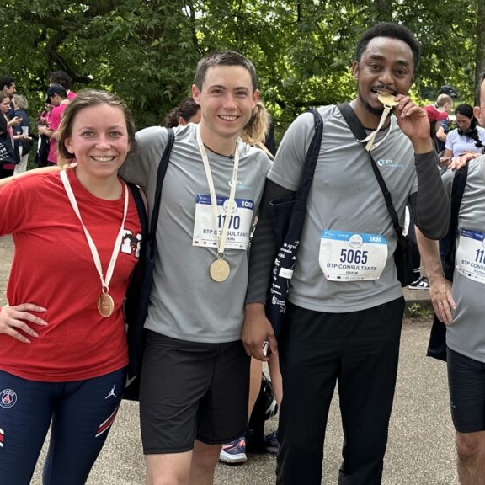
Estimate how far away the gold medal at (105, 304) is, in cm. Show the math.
Edge pixels: (105, 292), (105, 317)
True span ≈ 9.3 cm
Span in the image = 317 - 292 = 25 px
Focal length ≈ 720 px
Depth = focal length · true span / span in the image = 720 · 9.3 / 25 = 267.8 cm
